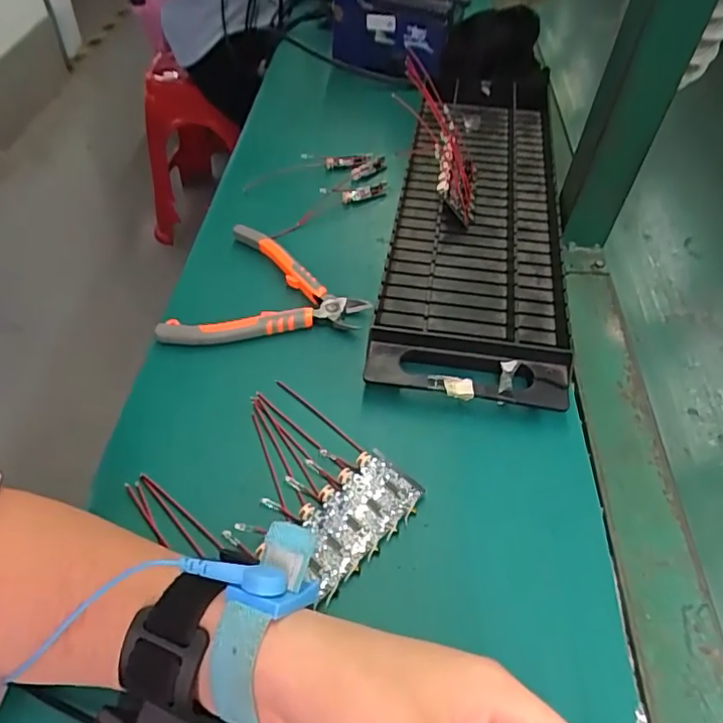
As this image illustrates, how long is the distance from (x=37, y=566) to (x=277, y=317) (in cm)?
22.3

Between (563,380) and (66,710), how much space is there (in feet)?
1.065

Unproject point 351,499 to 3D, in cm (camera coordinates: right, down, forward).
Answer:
(-0.6, 8.0, 32.6)

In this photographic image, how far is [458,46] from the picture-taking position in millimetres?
606

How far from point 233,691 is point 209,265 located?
0.306m

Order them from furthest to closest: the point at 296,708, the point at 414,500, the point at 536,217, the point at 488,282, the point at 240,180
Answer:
1. the point at 240,180
2. the point at 536,217
3. the point at 488,282
4. the point at 414,500
5. the point at 296,708

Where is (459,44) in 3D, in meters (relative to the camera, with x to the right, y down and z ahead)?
(0.105, -0.338, 0.604)

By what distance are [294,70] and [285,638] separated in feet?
1.748

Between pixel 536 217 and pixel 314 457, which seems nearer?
pixel 314 457

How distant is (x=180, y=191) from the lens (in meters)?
1.690

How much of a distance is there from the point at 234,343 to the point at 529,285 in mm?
235

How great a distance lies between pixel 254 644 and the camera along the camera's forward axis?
0.193 metres

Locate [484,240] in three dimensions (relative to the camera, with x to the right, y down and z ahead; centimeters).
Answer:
(10.6, -10.4, 48.5)

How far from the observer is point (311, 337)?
42.2 cm

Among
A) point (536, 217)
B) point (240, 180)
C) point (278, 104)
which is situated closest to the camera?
point (536, 217)

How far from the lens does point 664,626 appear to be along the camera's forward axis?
29.3 centimetres

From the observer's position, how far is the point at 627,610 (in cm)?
29.8

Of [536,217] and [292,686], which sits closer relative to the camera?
[292,686]

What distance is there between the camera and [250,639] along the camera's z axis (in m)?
0.194

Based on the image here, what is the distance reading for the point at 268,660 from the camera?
191mm

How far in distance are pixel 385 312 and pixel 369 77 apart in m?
0.355

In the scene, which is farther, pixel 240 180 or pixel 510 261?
pixel 240 180

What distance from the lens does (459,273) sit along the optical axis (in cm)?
46.5
